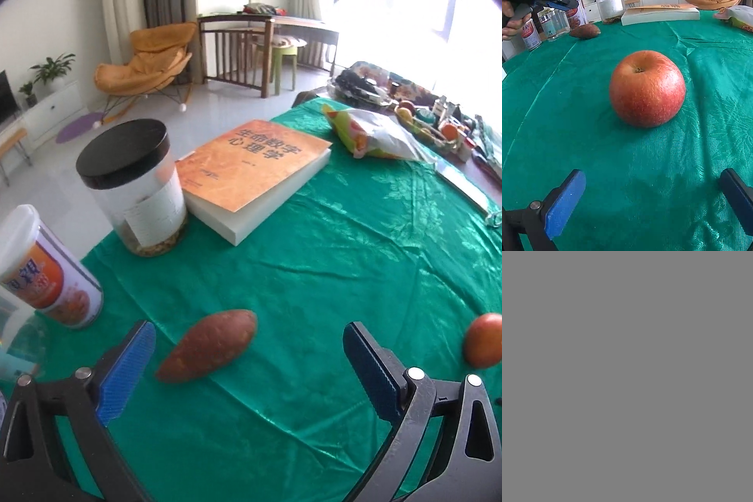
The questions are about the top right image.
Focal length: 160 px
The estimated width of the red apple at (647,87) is 6.4 cm.
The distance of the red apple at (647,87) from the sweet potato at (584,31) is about 32.8 cm.
